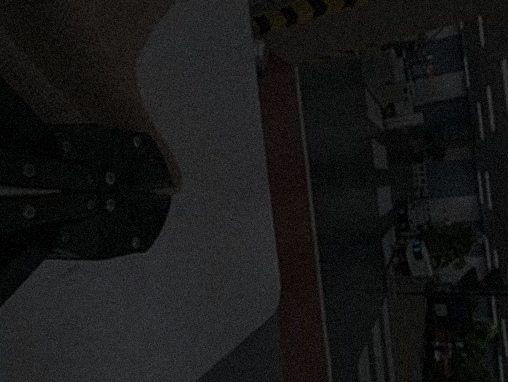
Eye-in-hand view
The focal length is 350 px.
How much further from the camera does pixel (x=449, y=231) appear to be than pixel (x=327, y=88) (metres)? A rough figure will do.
4.1
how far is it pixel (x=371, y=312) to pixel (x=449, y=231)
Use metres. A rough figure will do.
4.7
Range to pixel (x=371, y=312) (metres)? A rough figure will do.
4.8
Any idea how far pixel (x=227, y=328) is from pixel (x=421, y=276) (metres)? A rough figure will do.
6.4
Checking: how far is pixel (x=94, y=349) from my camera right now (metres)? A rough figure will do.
0.3
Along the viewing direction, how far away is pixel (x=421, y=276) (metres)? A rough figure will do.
5.8
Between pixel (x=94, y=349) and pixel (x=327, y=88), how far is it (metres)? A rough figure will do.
4.1
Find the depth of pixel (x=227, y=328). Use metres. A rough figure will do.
0.4
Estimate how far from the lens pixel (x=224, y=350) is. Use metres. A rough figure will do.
0.4
